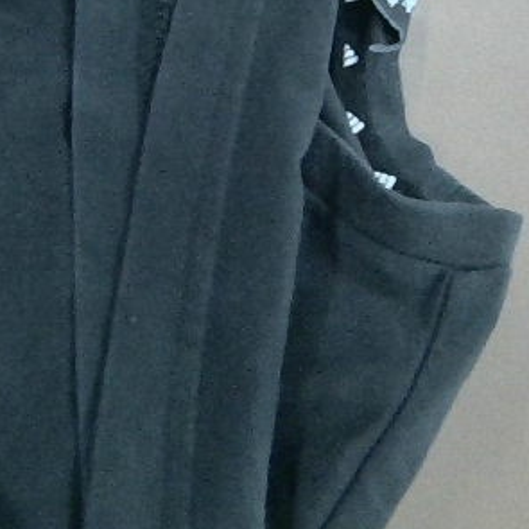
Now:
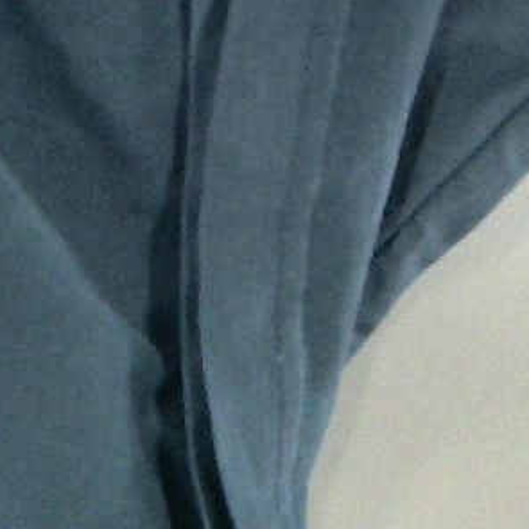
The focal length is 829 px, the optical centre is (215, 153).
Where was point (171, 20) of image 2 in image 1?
[61, 411]
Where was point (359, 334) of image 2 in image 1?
out of view
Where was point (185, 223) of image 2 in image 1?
out of view
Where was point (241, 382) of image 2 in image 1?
out of view
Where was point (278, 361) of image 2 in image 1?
out of view
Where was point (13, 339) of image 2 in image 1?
out of view
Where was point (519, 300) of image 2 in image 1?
out of view
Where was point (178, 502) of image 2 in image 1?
out of view
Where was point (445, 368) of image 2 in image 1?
out of view
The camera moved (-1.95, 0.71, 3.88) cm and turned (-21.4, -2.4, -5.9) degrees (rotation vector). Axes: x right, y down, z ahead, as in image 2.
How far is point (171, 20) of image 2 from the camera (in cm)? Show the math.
Same point in image 1: (61, 411)
Lens distortion: small
Without the rotation = (61, 411) rotated by (21.4, 2.4, 5.9) degrees = (93, 79)
Parallax in x = 93 − 171 = -78 px
Pixels from centre = 93 − 215 = -122 px
Depth = (focal length × move right − pixels from centre × move ahead) ÷ parallax = (829 × (-1.95) − (-122) × 3.88) ÷ (-78) = (-1616.55 − (-473.36)) ÷ (-78) = -1143.19 ÷ (-78) = 14.7 cm
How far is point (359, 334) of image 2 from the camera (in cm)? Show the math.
Same point in image 1: out of view, so can't triangulate
Depth ≈ 17.7 cm
